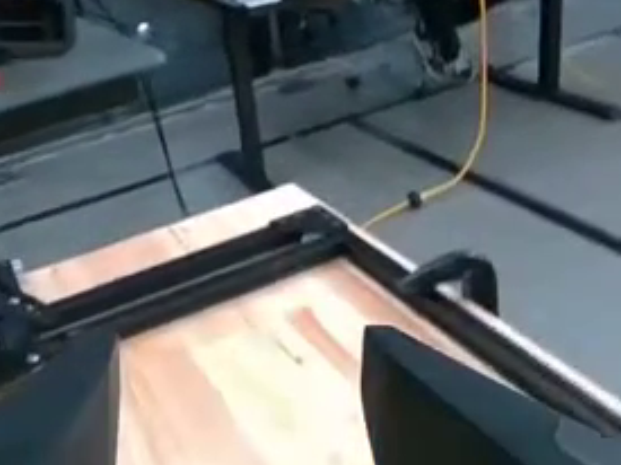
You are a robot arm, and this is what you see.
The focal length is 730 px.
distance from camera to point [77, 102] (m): 0.94
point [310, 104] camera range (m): 3.66
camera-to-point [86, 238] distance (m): 2.65
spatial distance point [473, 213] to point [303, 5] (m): 0.88
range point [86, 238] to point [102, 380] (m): 2.69
